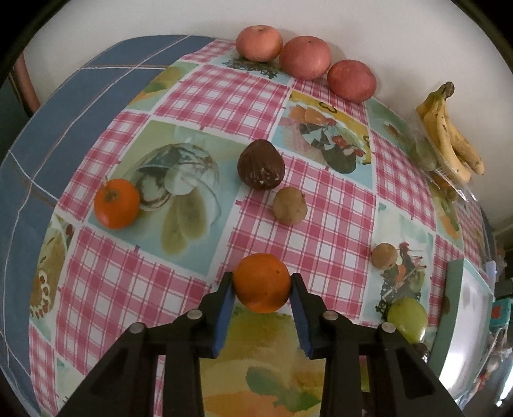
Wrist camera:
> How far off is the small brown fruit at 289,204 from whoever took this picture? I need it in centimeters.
That's 13.1 centimeters.
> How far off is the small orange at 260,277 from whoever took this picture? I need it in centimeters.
That's 10.2 centimeters.
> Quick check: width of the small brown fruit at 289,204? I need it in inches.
Something like 0.9 inches.
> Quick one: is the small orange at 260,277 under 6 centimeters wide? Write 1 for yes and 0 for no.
1
